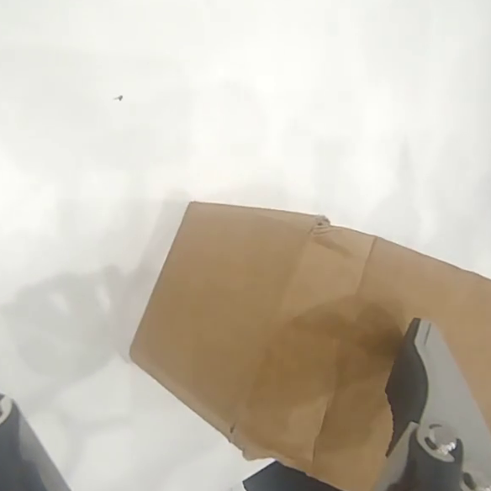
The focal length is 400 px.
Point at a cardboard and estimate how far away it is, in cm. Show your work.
Pixel: (277, 321)
Endpoints: (295, 466), (381, 239)
Span in the image = √((381 − 295)² + (466 − 239)²) = 243 px
Real span ≈ 8.3 cm
Distance from the camera = focal length × real span / span in the image = 400 × 8.3 / 243 = 13.7 cm
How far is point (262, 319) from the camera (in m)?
0.14
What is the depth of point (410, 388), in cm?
10.5
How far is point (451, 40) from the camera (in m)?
0.27
